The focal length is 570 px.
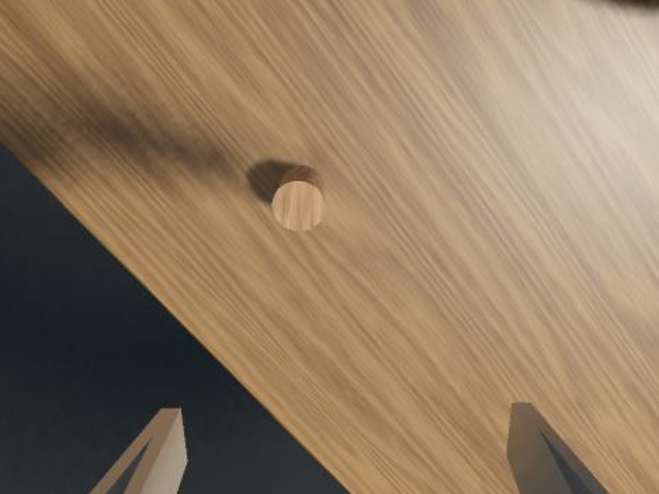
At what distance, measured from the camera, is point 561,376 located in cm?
28.6

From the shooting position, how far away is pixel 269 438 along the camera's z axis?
65.7 cm

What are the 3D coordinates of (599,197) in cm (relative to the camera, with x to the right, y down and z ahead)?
(12.2, -2.2, 25.0)

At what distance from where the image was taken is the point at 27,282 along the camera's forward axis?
0.499 metres

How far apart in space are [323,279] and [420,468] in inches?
4.88

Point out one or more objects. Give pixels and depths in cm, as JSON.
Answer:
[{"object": "cylinder", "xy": [301, 198], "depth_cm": 23.1}]

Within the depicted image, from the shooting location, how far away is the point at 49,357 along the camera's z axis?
0.472 m

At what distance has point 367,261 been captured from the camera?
0.267m

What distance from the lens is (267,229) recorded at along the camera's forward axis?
0.861 ft

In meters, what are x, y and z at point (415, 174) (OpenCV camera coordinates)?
(0.038, -0.032, 0.250)

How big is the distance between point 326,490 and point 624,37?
614mm

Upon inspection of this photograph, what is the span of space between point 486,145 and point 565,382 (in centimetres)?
13.3

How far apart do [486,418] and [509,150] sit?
0.143m

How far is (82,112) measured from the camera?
0.807ft

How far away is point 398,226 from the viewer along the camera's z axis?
0.851ft
